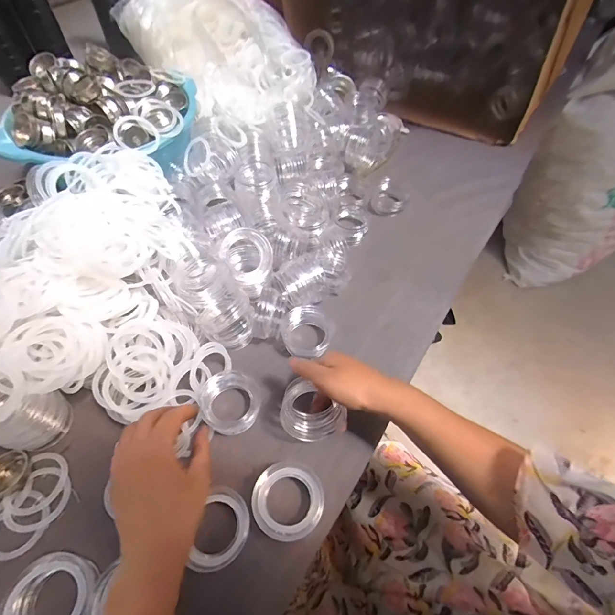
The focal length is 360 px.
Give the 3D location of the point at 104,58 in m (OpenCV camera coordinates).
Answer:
(-0.316, -0.388, 0.578)

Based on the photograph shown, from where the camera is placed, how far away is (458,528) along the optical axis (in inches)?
16.93

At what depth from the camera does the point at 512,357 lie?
4.247 ft

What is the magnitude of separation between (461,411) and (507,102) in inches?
36.18

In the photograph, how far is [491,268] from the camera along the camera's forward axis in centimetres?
147.7

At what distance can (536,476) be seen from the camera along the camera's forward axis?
279 millimetres

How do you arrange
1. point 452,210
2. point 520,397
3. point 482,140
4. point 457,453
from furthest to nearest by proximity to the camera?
point 520,397
point 482,140
point 452,210
point 457,453

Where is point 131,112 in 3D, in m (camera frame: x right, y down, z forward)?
(-0.261, -0.289, 0.546)

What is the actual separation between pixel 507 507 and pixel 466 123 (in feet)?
2.87

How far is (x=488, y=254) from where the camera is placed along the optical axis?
1.48 meters

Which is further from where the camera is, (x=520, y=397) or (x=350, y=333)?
(x=520, y=397)

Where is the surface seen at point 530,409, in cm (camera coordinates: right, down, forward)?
(73.3, 33.8, 116.4)

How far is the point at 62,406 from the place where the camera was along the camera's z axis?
0.41 m

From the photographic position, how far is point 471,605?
0.37 m

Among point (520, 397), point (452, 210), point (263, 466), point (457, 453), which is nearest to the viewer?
point (457, 453)

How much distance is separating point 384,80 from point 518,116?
282mm

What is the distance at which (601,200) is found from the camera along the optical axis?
1171mm

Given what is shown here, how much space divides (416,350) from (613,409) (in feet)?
3.36

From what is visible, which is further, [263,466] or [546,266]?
[546,266]

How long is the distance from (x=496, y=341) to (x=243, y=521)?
4.164 feet

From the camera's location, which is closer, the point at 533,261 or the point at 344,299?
the point at 344,299

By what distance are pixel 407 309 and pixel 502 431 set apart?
0.94 metres

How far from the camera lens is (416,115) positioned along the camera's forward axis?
2.721 feet
